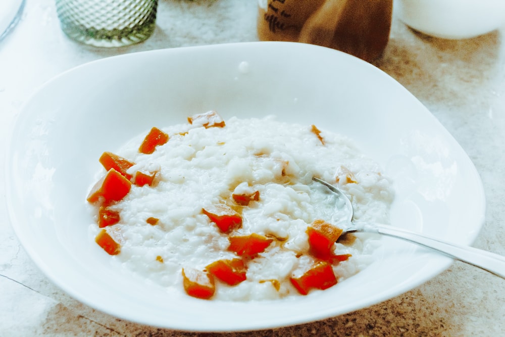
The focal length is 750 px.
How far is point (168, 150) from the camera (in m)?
0.385
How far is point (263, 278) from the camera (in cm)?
32.1
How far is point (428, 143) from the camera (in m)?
0.375
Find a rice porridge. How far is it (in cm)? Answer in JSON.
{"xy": [237, 207], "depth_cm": 35.3}
